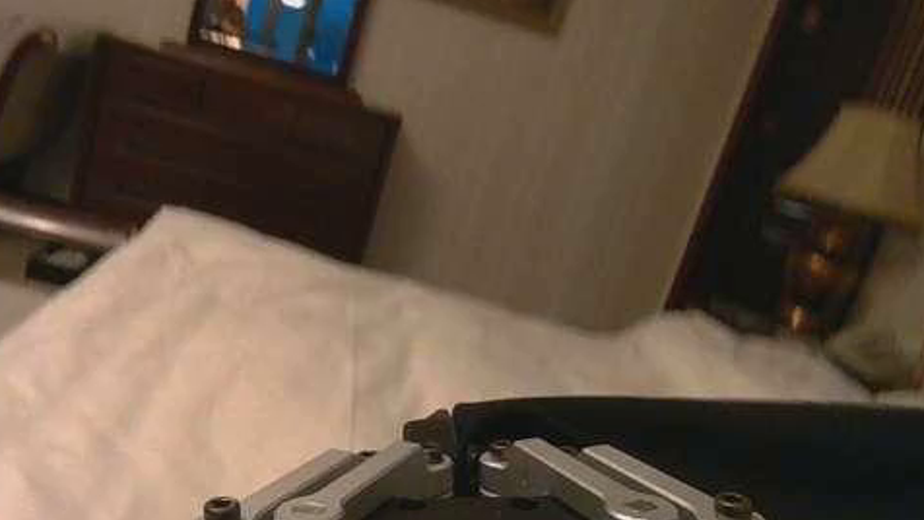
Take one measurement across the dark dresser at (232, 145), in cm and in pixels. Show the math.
True size ≈ 109.8 cm
Edge pixels: (85, 117), (382, 174)
Size in pixels = √((382 − 85)² + (174 − 117)²) = 302 px
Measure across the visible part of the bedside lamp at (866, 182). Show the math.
True size ≈ 59.5 cm
Edge pixels: (785, 282), (917, 120)
Size in pixels = √((917 − 785)² + (282 − 120)²) = 209 px
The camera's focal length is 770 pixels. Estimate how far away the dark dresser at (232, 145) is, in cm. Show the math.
Distance from the camera = focal length × true size ÷ size in pixels = 770 × 109.8 ÷ 302 = 280.0 cm
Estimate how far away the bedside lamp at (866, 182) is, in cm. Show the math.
Distance from the camera = focal length × true size ÷ size in pixels = 770 × 59.5 ÷ 209 = 219.2 cm
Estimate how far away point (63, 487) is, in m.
0.62
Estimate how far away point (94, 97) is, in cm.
273.5
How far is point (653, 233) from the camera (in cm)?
359.7
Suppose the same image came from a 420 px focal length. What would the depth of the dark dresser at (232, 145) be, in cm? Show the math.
Distance from the camera = focal length × true size ÷ size in pixels = 420 × 109.8 ÷ 302 = 152.7 cm
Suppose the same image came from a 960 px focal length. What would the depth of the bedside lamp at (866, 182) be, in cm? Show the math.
Distance from the camera = focal length × true size ÷ size in pixels = 960 × 59.5 ÷ 209 = 273.3 cm
